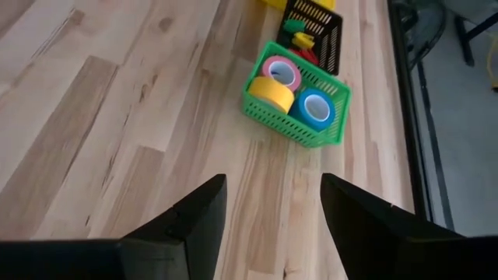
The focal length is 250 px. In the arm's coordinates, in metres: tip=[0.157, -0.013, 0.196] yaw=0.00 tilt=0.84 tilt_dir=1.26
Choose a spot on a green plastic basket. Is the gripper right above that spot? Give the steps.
Green plastic basket: at (319, 80)
Going straight down, the gripper lands at: (204, 229)
Offset right in the image: about 0.156 m
Offset up in the image: about 0.222 m
Image right, in the arm's axes = (cos(yaw), sin(yaw)) = (cos(0.00), sin(0.00)) = (1.000, 0.000)
Image up, in the arm's axes = (-sin(yaw), cos(yaw)) = (0.000, 1.000)
Move = offset right * image right + offset up * image up = 0.156 * (1.000, 0.000) + 0.222 * (0.000, 1.000) = (0.156, 0.222) m
New position = tip + move = (0.157, -0.013) + (0.156, 0.222) = (0.313, 0.209) m
Distance to move = sqrt(0.156^2 + 0.222^2) = 0.271 m
Lined up (within 0.02 m)? 0.271 >= 0.02, so no
